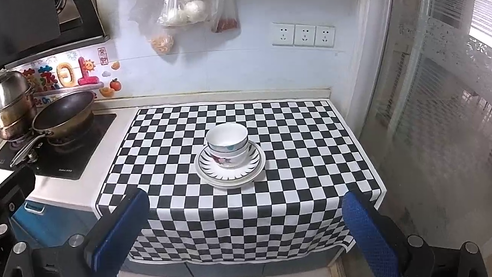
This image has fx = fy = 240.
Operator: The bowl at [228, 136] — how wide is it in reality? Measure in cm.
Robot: roughly 11 cm
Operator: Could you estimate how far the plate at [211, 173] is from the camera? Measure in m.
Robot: Roughly 0.64 m.
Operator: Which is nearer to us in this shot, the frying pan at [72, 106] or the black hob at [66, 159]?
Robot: It looks like the black hob is nearer.
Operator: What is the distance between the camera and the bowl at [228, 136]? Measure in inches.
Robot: Roughly 25 in.
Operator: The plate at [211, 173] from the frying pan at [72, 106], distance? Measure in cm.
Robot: It comes to 71 cm.
